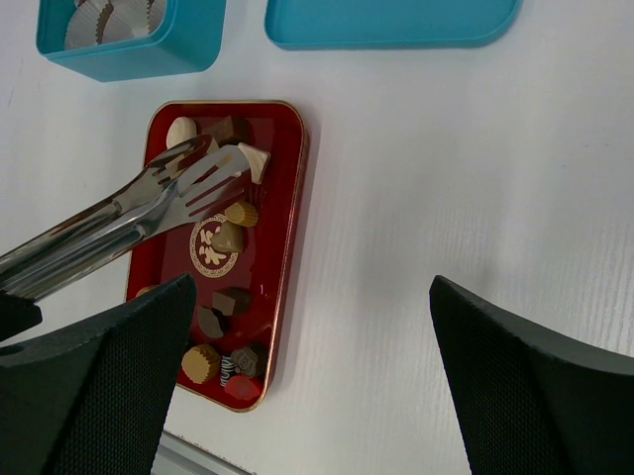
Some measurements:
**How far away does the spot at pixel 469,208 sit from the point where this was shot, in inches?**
9.5 inches

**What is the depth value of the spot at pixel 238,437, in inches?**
12.5 inches

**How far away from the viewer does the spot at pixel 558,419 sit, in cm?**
7.1 centimeters

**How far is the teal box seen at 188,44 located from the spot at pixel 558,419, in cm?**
34.6 centimeters

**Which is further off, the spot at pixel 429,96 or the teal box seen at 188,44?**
the teal box seen at 188,44

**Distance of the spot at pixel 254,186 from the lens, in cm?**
31.4 centimeters

